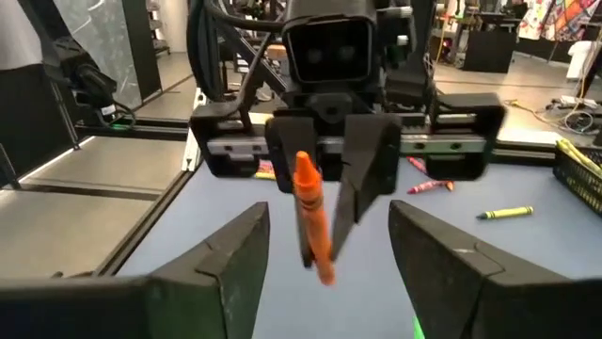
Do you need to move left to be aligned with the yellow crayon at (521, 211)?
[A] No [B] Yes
[A] No

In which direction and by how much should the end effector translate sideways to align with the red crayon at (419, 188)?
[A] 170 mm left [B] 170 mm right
[B] 170 mm right

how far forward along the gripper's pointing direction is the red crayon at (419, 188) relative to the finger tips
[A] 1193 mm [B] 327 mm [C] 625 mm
[B] 327 mm

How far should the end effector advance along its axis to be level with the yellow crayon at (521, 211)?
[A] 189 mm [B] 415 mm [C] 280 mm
[C] 280 mm

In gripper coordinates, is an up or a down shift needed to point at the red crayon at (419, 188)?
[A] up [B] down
[B] down

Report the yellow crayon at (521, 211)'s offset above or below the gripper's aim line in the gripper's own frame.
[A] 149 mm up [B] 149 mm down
[B] 149 mm down

